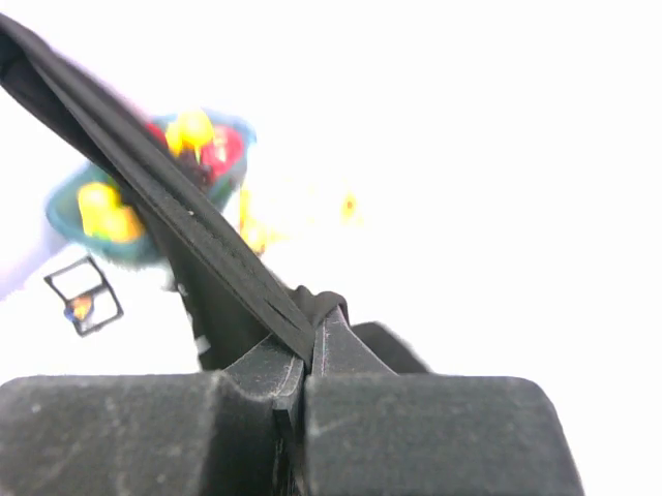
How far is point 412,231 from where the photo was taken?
0.742m

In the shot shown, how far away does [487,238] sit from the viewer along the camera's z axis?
72.6 cm

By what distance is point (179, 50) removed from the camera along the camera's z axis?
0.784 metres

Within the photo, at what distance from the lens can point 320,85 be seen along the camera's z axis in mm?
699

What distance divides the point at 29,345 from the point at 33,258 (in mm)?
168

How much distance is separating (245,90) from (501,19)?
0.466 m

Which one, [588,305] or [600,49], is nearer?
[600,49]

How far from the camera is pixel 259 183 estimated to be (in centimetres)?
84.7

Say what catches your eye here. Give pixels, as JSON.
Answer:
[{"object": "shirt", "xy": [155, 186]}]

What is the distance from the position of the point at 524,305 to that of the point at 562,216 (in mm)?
167

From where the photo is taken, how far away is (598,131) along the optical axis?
21.79 inches

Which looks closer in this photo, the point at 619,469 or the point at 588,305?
the point at 619,469

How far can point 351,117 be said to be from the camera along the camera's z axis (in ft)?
2.348

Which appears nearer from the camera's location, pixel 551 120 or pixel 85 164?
pixel 551 120

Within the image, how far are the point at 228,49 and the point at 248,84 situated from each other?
6.8 cm

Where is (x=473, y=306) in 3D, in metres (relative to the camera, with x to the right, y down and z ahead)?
(0.218, 0.088, 0.635)

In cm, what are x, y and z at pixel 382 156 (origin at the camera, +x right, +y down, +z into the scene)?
(8.8, -17.2, 74.4)

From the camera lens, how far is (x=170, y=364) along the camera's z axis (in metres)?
0.579
